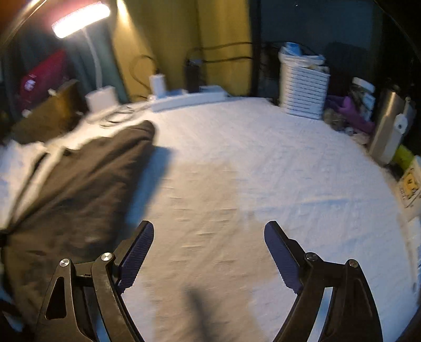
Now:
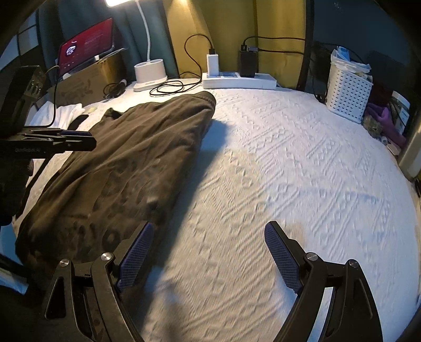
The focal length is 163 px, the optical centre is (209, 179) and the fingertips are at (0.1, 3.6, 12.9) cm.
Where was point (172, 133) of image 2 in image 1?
[111, 170]
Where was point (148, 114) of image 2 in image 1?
[94, 150]
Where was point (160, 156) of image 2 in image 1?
[100, 196]
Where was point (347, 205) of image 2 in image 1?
[306, 219]
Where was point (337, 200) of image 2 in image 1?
[291, 217]
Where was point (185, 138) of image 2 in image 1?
[121, 175]
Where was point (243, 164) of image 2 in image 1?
[182, 193]
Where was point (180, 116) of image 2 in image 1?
[121, 150]
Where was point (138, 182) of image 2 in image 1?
[82, 222]
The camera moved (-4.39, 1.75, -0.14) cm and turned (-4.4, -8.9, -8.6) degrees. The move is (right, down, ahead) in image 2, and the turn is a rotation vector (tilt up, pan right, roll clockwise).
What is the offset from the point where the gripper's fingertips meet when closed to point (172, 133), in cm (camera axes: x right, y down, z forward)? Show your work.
In image 1: (111, 170)
Lens distortion: too large to triangulate
Depth by eye ≈ 18.1 cm
Right of the camera ≈ -4.3 cm
Down from the camera ≈ -5.4 cm
Offset = (right, down, depth) - fingertips = (-4.3, -5.4, 18.1) - (0.1, 3.6, 12.9) = (-4.4, -9.0, 5.2) cm
Between the fingers? no
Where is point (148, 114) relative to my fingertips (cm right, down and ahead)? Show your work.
In image 1: (94, 150)
Lens distortion: too large to triangulate
Depth by eye ≈ 23.1 cm
Right of the camera ≈ -9.7 cm
Down from the camera ≈ -10.4 cm
Offset = (right, down, depth) - fingertips = (-9.7, -10.4, 23.1) - (0.1, 3.6, 12.9) = (-9.8, -14.0, 10.2) cm
Between the fingers? no
